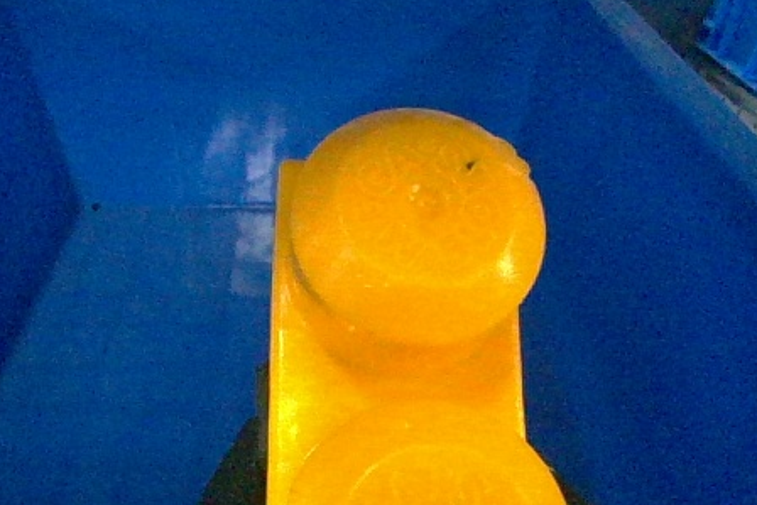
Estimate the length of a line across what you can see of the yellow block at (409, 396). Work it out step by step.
Real size ≈ 2.7 cm
Edges: (271, 396), (521, 396)
Apparent size = 521 - 271 = 250 px
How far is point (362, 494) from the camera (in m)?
0.062
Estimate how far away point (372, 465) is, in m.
0.063
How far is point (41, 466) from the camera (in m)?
0.338
